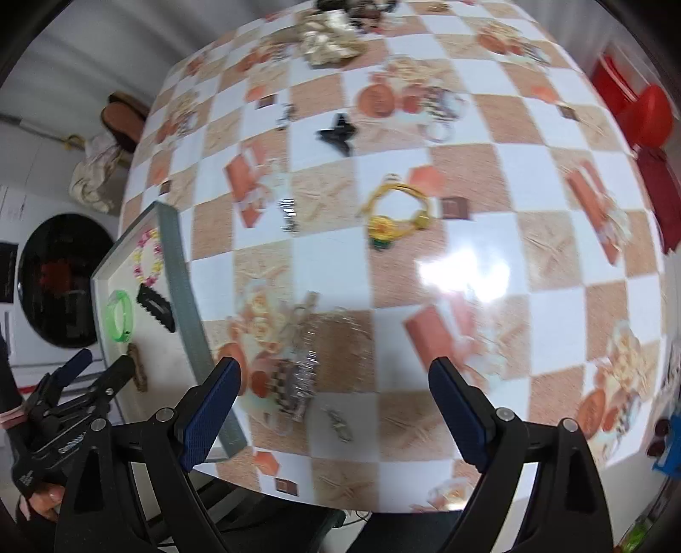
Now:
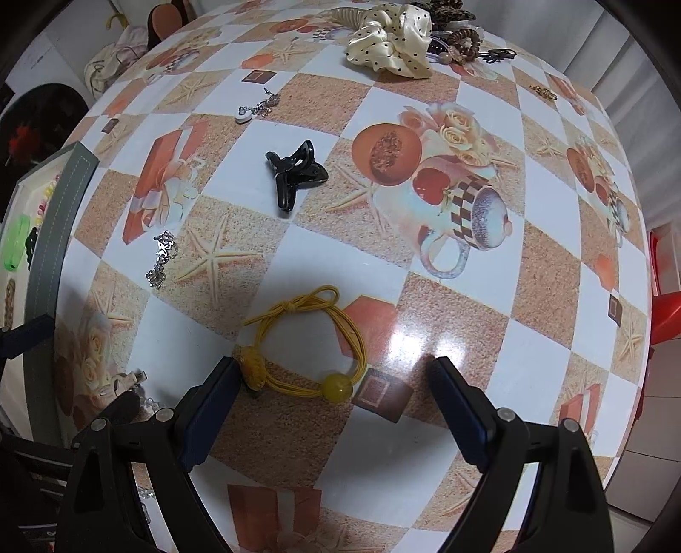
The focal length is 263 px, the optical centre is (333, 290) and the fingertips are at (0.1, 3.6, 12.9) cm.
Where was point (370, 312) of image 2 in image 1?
[420, 173]
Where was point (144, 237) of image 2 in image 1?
[265, 214]
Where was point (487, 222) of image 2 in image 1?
[450, 106]
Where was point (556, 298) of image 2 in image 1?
[515, 122]
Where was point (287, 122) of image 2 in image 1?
[312, 115]
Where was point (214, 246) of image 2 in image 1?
[320, 189]
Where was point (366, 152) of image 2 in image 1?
[368, 107]
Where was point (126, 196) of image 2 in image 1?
[228, 207]
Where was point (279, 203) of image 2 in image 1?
[342, 151]
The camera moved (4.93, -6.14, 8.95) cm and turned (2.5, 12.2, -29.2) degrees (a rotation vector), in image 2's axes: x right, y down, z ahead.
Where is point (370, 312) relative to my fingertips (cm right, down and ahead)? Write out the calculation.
Same point in image 1: (420, 173)
Lens distortion: too large to triangulate
Depth ~ 12.2 cm
Right of the camera = (x - centre x) * depth / focal length = (370 - 333) * 12.2 / 263 = 1.7 cm
Down from the camera = (y - centre y) * depth / focal length = (312 - 290) * 12.2 / 263 = 1.0 cm
From the fingertips = (right, down, depth) - fingertips = (1.7, 1.0, 12.2) - (0.1, 3.6, 12.9) = (1.6, -2.6, -0.7) cm
Would closing now pinch that exact spot? no
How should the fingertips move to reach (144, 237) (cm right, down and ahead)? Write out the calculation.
Same point in image 1: (265, 214)
Lens distortion: too large to triangulate
Depth ~ 13.2 cm
Right of the camera ~ -11.9 cm
Down from the camera ~ -3.4 cm
From the fingertips = (right, down, depth) - fingertips = (-11.9, -3.4, 13.2) - (0.1, 3.6, 12.9) = (-12.0, -7.0, 0.3) cm
Would closing now pinch that exact spot? no
